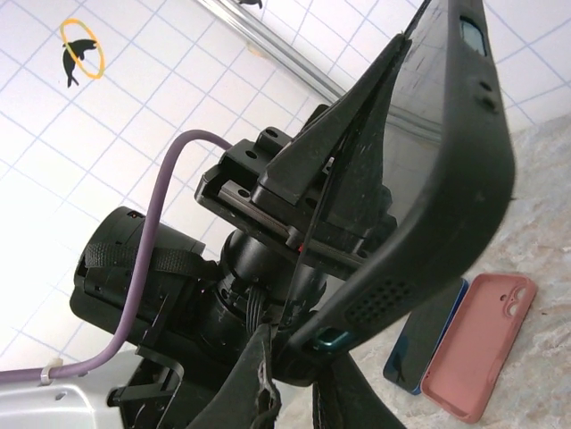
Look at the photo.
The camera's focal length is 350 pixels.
> Left or right: which way must the jaws travel to line up with the pink case at x=480, y=344? Reply in plain English.
The pink case at x=480, y=344? right.
> Homework: given the wrist camera view, must the robot's hand move up or down to point directly at the pink case at x=480, y=344? Reply in plain English.
Down, toward the pink case at x=480, y=344.
> Please estimate how far the pink case at x=480, y=344 lies ahead of the gripper tips along its pointing axis. Report lengths in cm. Reply in plain English.
Roughly 19 centimeters ahead of the tips.
